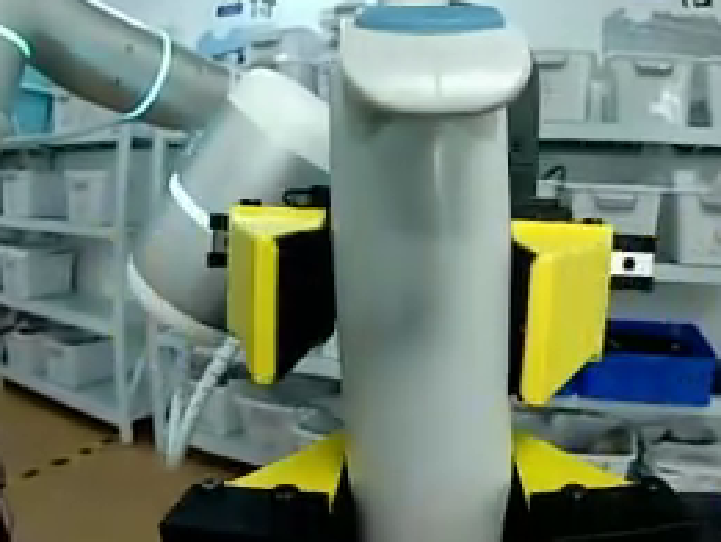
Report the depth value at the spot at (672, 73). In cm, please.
Approximately 153.8cm.

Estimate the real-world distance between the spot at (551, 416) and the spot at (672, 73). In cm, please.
Approximately 127.9cm.

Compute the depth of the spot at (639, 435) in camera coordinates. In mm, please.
Approximately 1911mm.

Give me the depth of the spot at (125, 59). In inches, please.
Approximately 20.9in.

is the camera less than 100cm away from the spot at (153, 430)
No.

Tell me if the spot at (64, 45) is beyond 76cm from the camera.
No.

